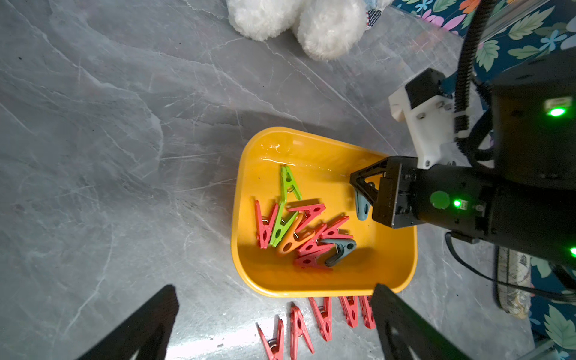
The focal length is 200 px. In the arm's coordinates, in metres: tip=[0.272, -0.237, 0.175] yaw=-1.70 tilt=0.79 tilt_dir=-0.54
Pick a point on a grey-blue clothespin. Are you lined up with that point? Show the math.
Grey-blue clothespin: at (362, 209)
Spot straight below the gripper: (239, 266)
Gap right in the picture ≈ 0.187 m
Gap up in the picture ≈ 0.060 m
Picture right, in the arm's axes = (cos(yaw), sin(yaw)) = (cos(-1.70), sin(-1.70)) = (-0.129, -0.992)
Picture up, in the arm's axes = (-sin(yaw), cos(yaw)) = (0.992, -0.129)
Move = gap right × picture right + gap up × picture up = 0.187 × (-0.129, -0.992) + 0.060 × (0.992, -0.129) = (0.035, -0.193) m
Target = tip + move = (0.272, -0.237) + (0.035, -0.193) = (0.307, -0.430) m
Distance to move = √(0.035² + (-0.193)²) = 0.196 m
Lined up (within 0.02 m)? 0.196 ≥ 0.02, so no
